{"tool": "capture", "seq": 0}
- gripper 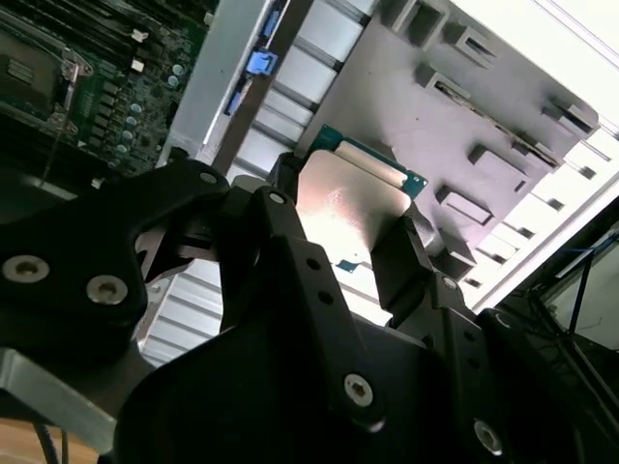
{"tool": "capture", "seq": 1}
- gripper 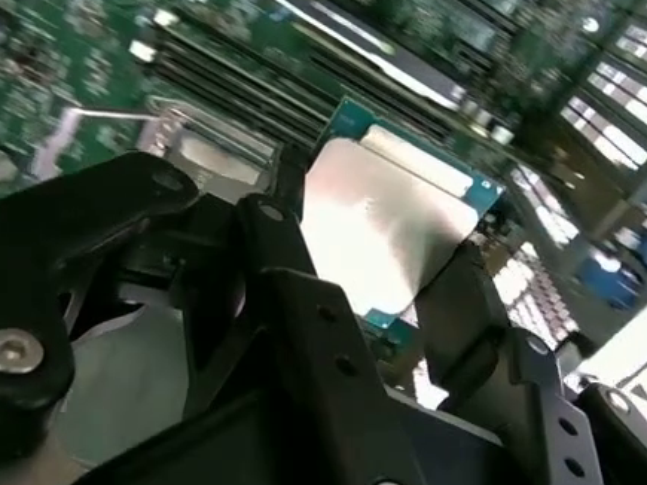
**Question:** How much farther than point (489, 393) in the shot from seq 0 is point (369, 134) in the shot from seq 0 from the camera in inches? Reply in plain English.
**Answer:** Taking point (489, 393) in the shot from seq 0 as the reference, point (369, 134) in the shot from seq 0 is farther away by 10.3 inches.

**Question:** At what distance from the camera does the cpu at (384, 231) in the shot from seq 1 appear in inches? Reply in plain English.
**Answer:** The distance from the camera to the cpu at (384, 231) in the shot from seq 1 comes out to 5.8 inches.

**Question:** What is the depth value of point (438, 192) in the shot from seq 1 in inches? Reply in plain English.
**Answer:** As far as I can tell, point (438, 192) in the shot from seq 1 is 5.8 inches from the camera.

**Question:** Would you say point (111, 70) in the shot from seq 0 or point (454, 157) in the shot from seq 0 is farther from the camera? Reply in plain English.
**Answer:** Of point (111, 70) in the shot from seq 0 and point (454, 157) in the shot from seq 0, the one farther from the camera is point (454, 157) in the shot from seq 0.

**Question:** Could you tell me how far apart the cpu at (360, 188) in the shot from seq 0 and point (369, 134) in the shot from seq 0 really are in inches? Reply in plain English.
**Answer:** Taking depth into account, the cpu at (360, 188) in the shot from seq 0 and point (369, 134) in the shot from seq 0 are 8.3 inches apart.

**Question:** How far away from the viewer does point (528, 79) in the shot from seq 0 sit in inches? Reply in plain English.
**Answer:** Point (528, 79) in the shot from seq 0 sits 12.4 inches from the camera.

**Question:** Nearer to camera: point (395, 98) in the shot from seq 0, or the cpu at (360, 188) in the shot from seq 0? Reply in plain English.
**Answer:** Of point (395, 98) in the shot from seq 0 and the cpu at (360, 188) in the shot from seq 0, the shallower in depth is the cpu at (360, 188) in the shot from seq 0.

